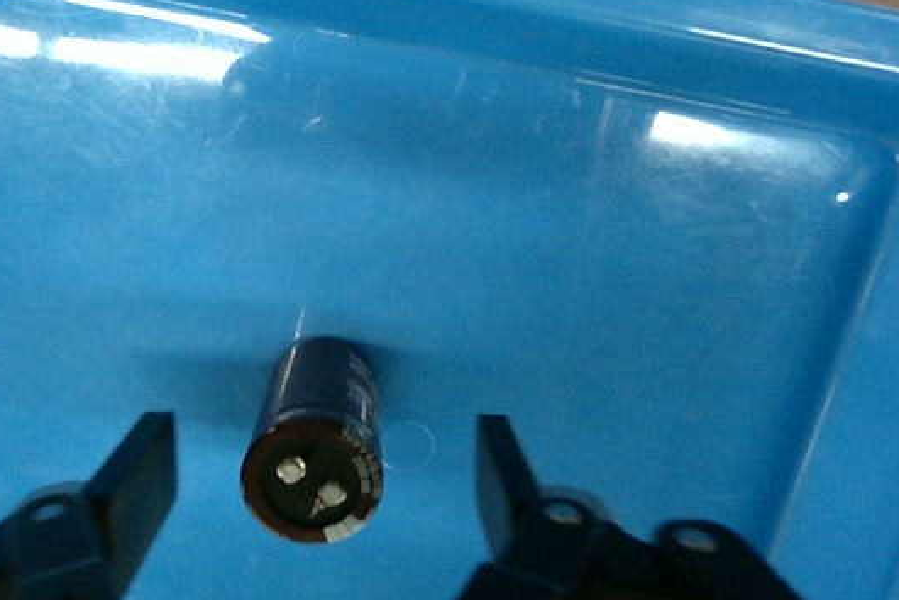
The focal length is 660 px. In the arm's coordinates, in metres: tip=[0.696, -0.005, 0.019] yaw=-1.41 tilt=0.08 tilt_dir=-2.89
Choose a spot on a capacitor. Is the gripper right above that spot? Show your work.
Capacitor: pixel (314, 470)
Going straight down, the gripper lands at: (324, 464)
Offset right in the image ≈ 0.000 m
Offset up in the image ≈ 0.013 m
Image right, in the arm's axes = (cos(yaw), sin(yaw)) = (cos(-1.41), sin(-1.41)) = (0.160, -0.987)
Image up, in the arm's axes = (-sin(yaw), cos(yaw)) = (0.987, 0.160)
Move = offset right · image right + offset up · image up = 0.000 · (0.160, -0.987) + 0.013 · (0.987, 0.160) = (0.013, 0.002) m
New position = tip + move = (0.696, -0.005) + (0.013, 0.002) = (0.709, -0.003) m
Distance to move = √(0.013² + 0.002²) = 0.013 m
Lined up (within 0.02 m)? 0.013 < 0.02, so yes
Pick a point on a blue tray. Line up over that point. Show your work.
Blue tray: pixel (159, 124)
Going straight down, the gripper lands at: (324, 464)
Offset right in the image ≈ -0.041 m
Offset up in the image ≈ 0.085 m
Image right, in the arm's axes = (cos(yaw), sin(yaw)) = (cos(-1.41), sin(-1.41)) = (0.160, -0.987)
Image up, in the arm's axes = (-sin(yaw), cos(yaw)) = (0.987, 0.160)
Move = offset right · image right + offset up · image up = -0.041 · (0.160, -0.987) + 0.085 · (0.987, 0.160) = (0.077, 0.054) m
New position = tip + move = (0.696, -0.005) + (0.077, 0.054) = (0.773, 0.049) m
Distance to move = √(0.077² + 0.054²) = 0.094 m
Lined up already (within 0.02 m)? 0.094 ≥ 0.02, so no
